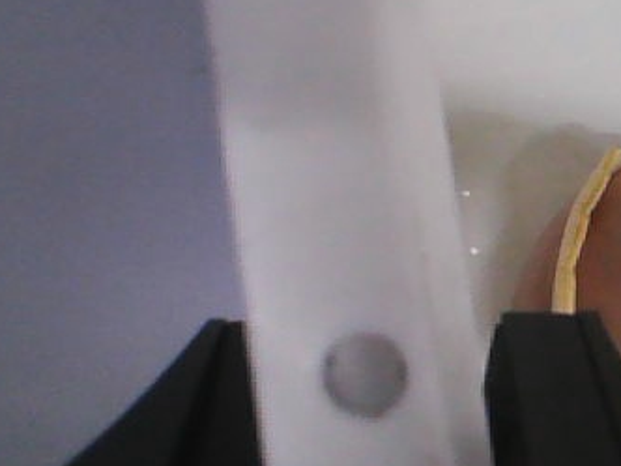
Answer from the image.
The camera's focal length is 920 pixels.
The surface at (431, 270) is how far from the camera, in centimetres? 7.1 centimetres
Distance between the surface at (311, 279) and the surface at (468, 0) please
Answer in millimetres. 232 millimetres
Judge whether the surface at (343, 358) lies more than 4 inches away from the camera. no
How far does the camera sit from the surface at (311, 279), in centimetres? 7.1 centimetres
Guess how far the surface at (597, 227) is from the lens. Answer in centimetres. 23.5 centimetres
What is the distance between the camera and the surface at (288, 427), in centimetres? 7.2 centimetres
